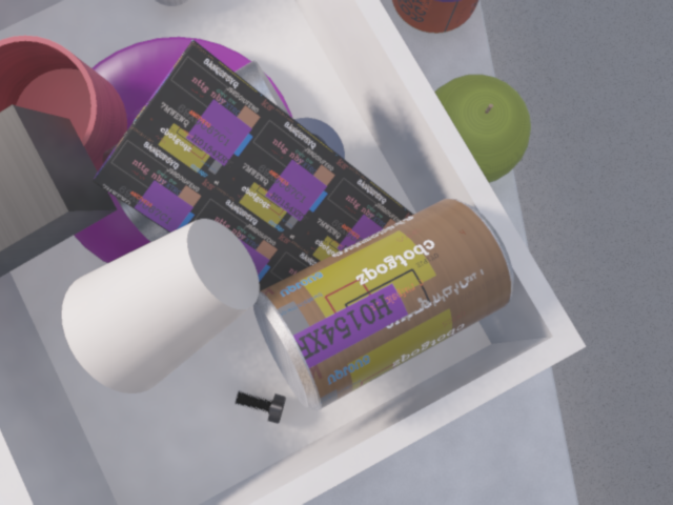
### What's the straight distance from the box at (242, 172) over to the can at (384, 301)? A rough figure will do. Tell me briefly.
Close to 104 millimetres.

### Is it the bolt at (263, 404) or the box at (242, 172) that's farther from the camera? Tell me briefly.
I'd go with the bolt.

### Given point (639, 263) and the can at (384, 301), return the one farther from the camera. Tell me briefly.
point (639, 263)

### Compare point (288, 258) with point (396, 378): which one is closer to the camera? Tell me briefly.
That would be point (288, 258).

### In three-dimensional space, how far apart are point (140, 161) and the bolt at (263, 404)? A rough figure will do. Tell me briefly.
Approximately 190 millimetres.

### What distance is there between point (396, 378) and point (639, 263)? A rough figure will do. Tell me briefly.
Approximately 1000 millimetres.

